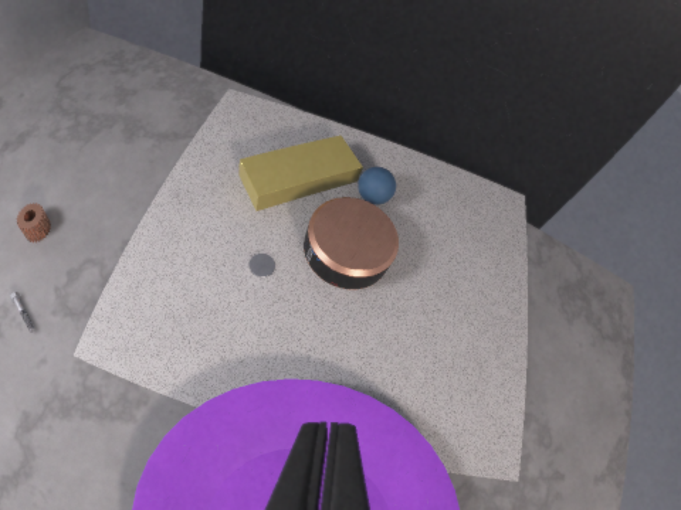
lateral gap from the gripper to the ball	right: 20mm
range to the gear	297mm
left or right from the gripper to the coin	left
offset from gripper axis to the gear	left: 293mm / up: 24mm
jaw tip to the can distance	266mm
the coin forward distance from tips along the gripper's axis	261mm
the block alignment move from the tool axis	left: 57mm / up: 52mm
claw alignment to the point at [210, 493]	left: 106mm / down: 161mm
